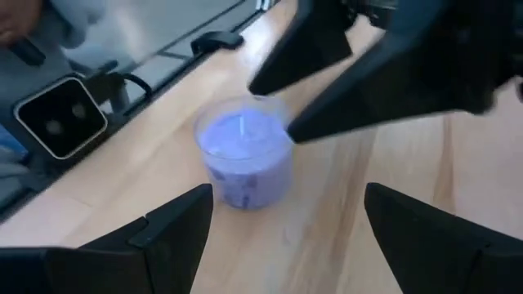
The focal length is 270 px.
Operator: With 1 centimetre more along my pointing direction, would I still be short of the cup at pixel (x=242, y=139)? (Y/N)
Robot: Y
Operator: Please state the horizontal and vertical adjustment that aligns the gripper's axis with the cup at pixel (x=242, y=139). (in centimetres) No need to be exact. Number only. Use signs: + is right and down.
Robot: -2, -1
